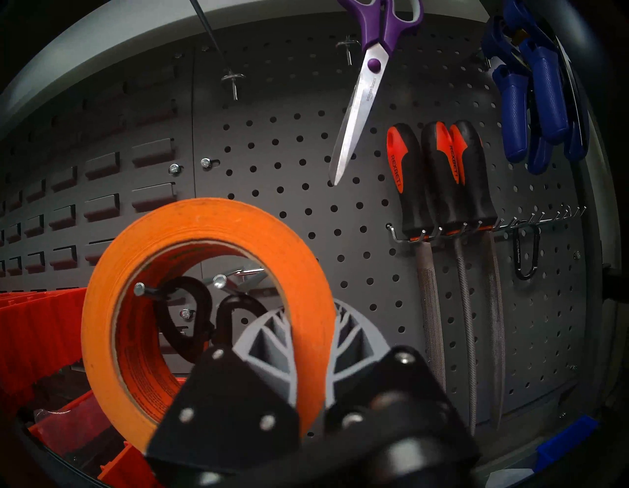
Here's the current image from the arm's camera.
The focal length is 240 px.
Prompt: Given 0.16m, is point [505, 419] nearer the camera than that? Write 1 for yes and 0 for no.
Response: 0

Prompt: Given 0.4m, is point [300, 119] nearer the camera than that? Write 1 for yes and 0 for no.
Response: 1

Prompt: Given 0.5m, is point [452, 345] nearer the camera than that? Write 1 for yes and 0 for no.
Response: 1

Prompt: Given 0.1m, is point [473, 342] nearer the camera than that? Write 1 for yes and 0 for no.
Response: 0

